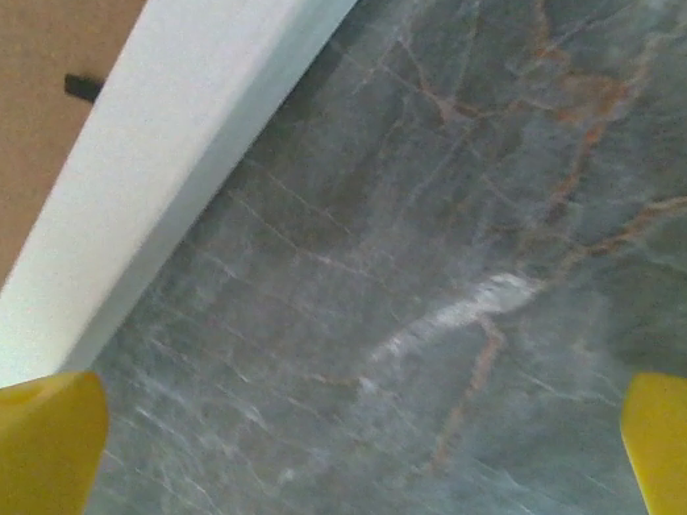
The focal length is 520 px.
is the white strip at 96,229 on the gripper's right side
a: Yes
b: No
b

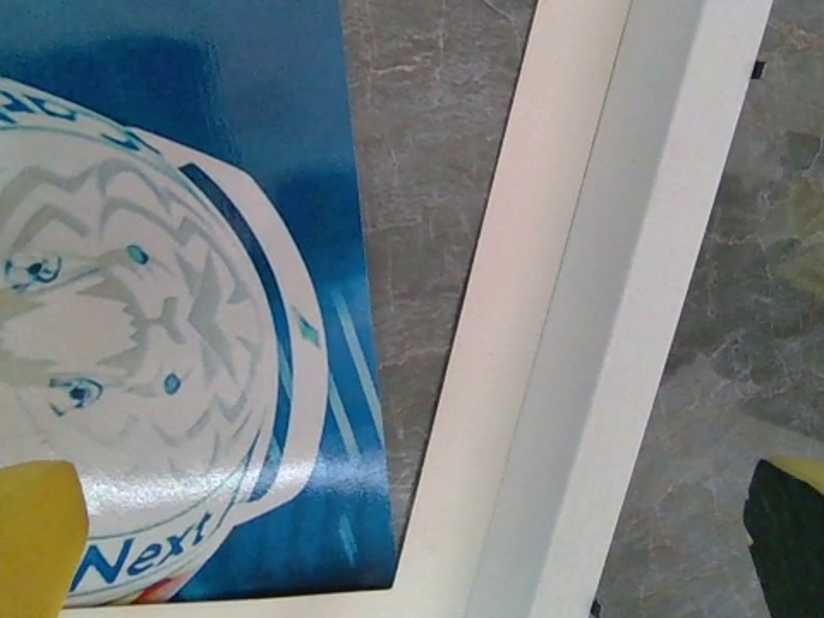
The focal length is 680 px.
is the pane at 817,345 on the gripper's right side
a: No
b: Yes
b

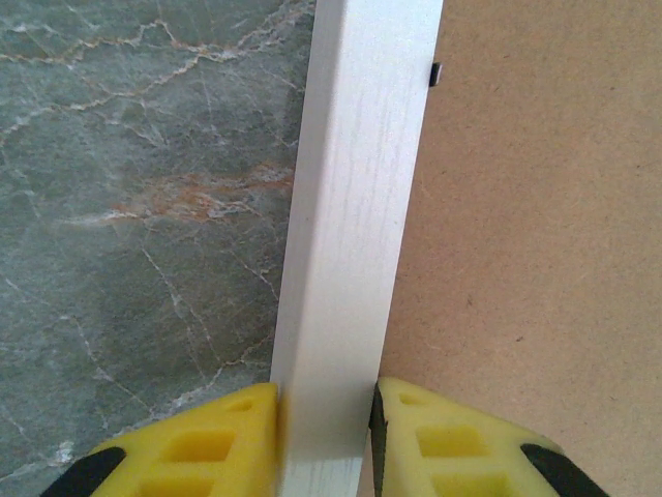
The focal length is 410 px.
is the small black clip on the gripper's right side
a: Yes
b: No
a

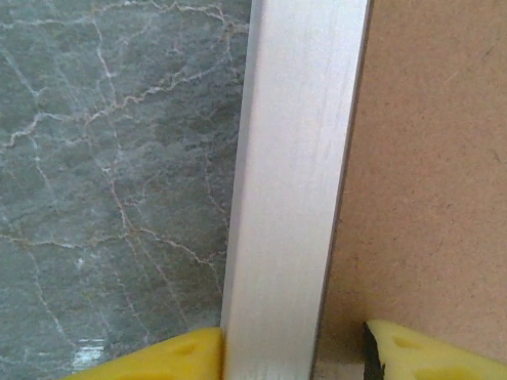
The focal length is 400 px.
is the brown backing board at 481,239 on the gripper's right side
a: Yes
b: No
a

